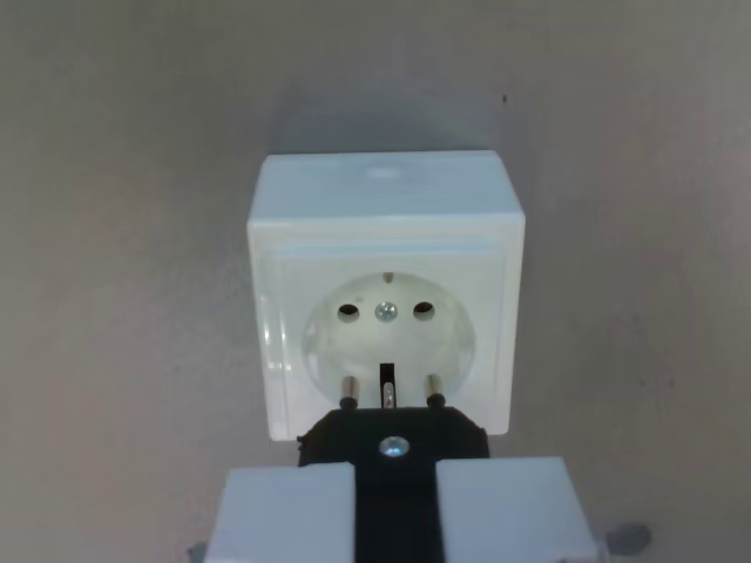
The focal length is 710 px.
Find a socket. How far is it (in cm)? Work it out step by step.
Location: (387, 252)
Endpoints: (256, 297), (518, 292)
Span in the image = sqrt((518 - 256)**2 + (297 - 292)**2) = 262 px
Physical span ~ 5.9 cm
Depth = focal length * physical span / span in the image = 710 * 5.9 / 262 = 16.0 cm
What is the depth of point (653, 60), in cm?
18.5
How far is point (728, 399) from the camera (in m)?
0.235
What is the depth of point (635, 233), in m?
0.207
